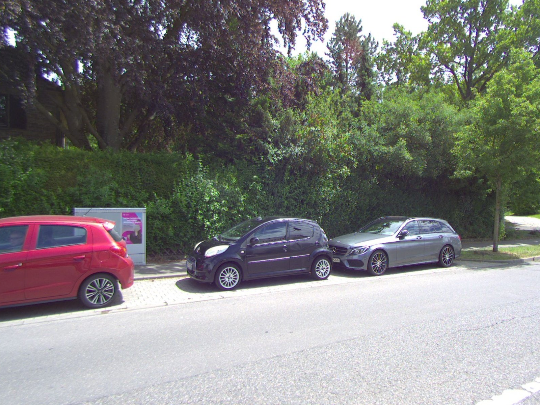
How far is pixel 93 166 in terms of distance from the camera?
9.49m

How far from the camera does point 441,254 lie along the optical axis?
9682 millimetres

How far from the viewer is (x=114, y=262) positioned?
5.79m

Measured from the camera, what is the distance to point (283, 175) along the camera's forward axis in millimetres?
12277

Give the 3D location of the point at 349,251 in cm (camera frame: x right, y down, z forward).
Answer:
(205, 122, 848)

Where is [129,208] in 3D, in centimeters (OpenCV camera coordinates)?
(-383, 15, 927)

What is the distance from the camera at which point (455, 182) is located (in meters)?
14.6

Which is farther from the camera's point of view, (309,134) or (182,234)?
(309,134)

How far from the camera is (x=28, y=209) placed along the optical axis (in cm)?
873

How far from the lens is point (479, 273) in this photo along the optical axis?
27.1 ft

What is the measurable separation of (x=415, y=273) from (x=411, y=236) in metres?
1.07

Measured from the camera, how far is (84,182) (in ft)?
30.5

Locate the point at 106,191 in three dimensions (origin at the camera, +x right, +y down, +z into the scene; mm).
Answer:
(-4408, -276, 9193)

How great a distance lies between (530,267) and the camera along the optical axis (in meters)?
8.94

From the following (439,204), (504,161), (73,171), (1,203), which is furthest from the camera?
(439,204)

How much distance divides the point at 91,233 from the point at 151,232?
428cm

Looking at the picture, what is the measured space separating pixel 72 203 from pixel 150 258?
8.20 ft

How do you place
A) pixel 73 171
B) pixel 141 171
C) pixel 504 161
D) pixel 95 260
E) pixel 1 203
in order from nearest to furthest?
pixel 95 260 < pixel 1 203 < pixel 73 171 < pixel 141 171 < pixel 504 161

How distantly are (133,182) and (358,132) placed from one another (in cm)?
910

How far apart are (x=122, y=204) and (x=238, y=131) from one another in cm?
534

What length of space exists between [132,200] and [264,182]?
4.40m

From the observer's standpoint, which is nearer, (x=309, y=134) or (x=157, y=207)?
(x=157, y=207)

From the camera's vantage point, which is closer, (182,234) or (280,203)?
(182,234)
